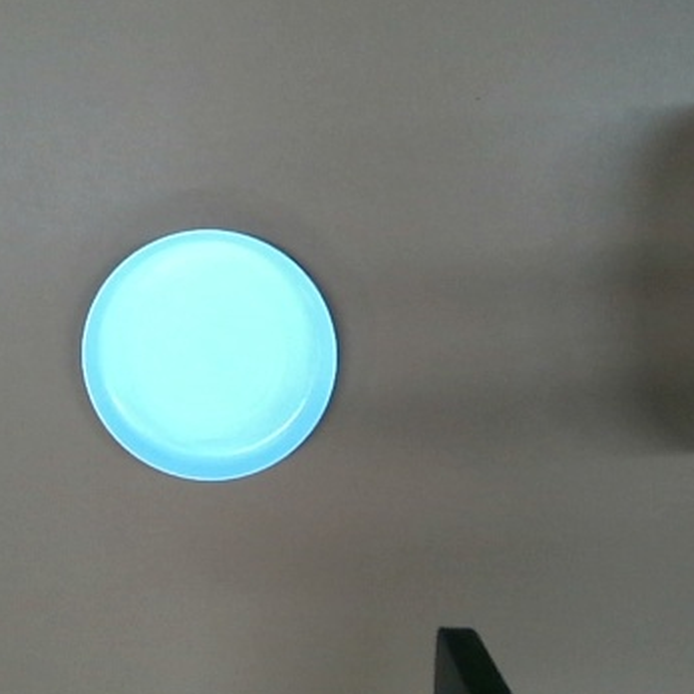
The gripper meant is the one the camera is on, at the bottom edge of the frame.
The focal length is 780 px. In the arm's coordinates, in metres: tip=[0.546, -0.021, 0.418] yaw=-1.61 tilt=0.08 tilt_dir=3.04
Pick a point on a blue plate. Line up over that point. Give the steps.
Blue plate: at (206, 346)
Where the gripper would land: (244, 366)
Gap right in the image ≈ -0.029 m
Gap up in the image ≈ 0.016 m
Image right, in the arm's axes = (cos(yaw), sin(yaw)) = (cos(-1.61), sin(-1.61)) = (-0.039, -0.999)
Image up, in the arm's axes = (-sin(yaw), cos(yaw)) = (0.999, -0.039)
Move = gap right · image right + gap up · image up = -0.029 · (-0.039, -0.999) + 0.016 · (0.999, -0.039) = (0.017, 0.028) m
New position = tip + move = (0.546, -0.021) + (0.017, 0.028) = (0.563, 0.007) m
Distance to move = √(0.017² + 0.028²) = 0.033 m
Lined up already (within 0.02 m)? 0.033 ≥ 0.02, so no
